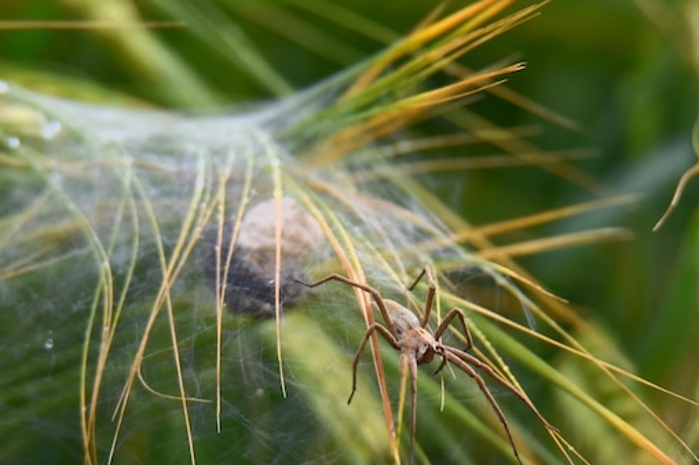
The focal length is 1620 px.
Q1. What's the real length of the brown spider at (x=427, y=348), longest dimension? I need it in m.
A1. I'd put the brown spider at (x=427, y=348) at 0.04 m.

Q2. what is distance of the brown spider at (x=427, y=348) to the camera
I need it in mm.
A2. 265 mm from the camera.

